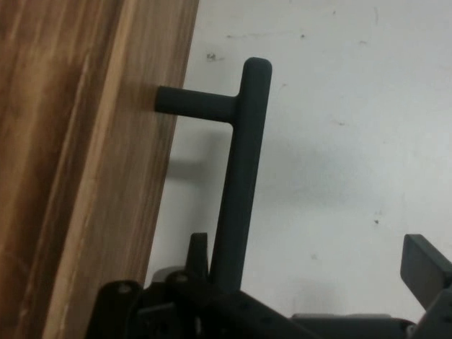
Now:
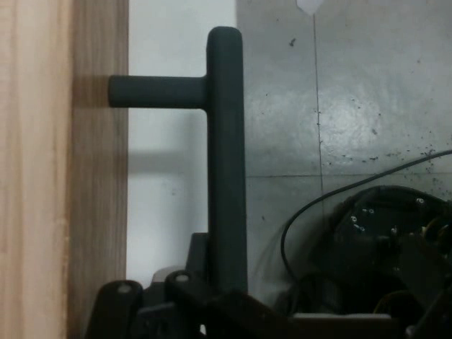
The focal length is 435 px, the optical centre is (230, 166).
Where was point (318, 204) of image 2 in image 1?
out of view
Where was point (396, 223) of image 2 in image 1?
out of view
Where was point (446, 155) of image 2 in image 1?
out of view
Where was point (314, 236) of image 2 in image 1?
out of view
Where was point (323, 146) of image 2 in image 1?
out of view
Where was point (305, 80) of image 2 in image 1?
out of view
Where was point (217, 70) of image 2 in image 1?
moved
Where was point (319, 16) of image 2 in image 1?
out of view
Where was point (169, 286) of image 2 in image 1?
on the gripper
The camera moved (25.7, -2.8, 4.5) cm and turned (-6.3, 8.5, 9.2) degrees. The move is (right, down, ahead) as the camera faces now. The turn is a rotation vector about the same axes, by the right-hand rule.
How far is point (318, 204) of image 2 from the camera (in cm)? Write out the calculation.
Match in image 1: out of view, so can't triangulate
Depth by eye ≈ 82.6 cm
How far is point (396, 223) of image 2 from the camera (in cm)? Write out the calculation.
Match in image 1: out of view, so can't triangulate
Depth by eye ≈ 70.5 cm
